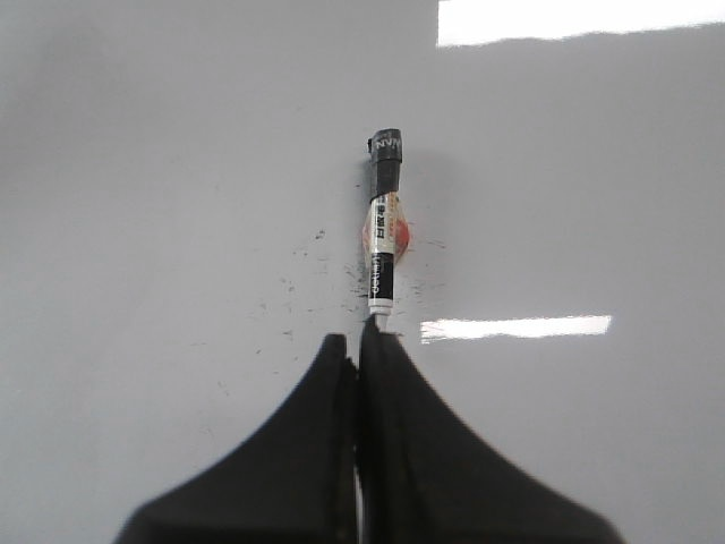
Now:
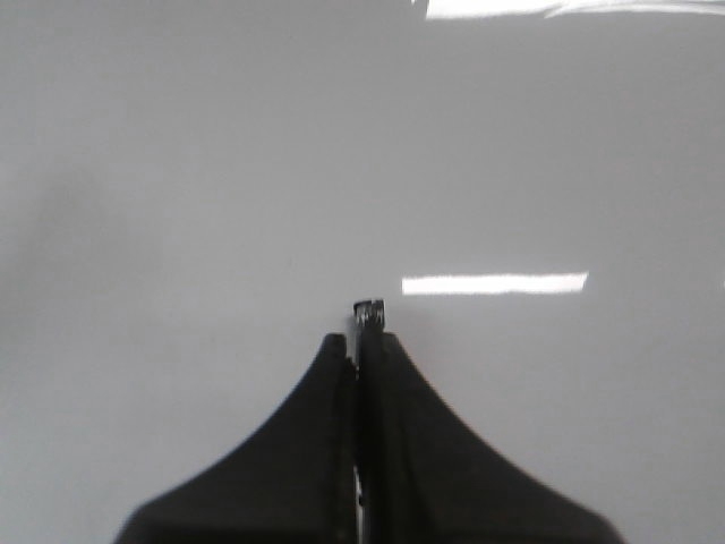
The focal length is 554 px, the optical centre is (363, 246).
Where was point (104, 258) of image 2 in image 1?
[106, 103]
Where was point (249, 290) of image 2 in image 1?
[259, 133]
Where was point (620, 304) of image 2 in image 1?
[667, 138]
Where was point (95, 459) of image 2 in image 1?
[88, 309]
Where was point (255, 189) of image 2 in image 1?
[265, 33]
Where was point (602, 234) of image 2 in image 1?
[641, 67]
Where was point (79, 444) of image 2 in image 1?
[71, 293]
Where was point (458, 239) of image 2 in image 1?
[483, 77]
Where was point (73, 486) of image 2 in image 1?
[61, 338]
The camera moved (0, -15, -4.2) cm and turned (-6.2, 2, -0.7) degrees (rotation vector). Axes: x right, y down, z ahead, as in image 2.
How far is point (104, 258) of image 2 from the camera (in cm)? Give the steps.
Match in image 1: (106, 103)
Lens distortion: small
Without the rotation = (106, 103) rotated by (6.2, -2, 0.7) degrees = (75, 30)
Parallax in y = 30 - 258 = -228 px
Pixels from centre = 30 - 246 = -216 px
Depth = (focal length * move down - pixels from centre * move ahead) / parallax = (554 * (-15) - (-216) * (-4.2)) / (-228) = (-8310 - 907.2) / (-228) = -9217.2 / (-228) = 40.4 cm
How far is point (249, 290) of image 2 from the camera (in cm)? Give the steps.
Match in image 1: (259, 133)
Lens distortion: small
Without the rotation = (259, 133) rotated by (6.2, -2, 0.7) degrees = (237, 66)
Parallax in y = 66 - 290 = -224 px
Pixels from centre = 66 - 246 = -180 px
Depth = (focal length * move down - pixels from centre * move ahead) / parallax = (554 * (-15) - (-180) * (-4.2)) / (-224) = (-8310 - 756) / (-224) = -9066 / (-224) = 40.5 cm
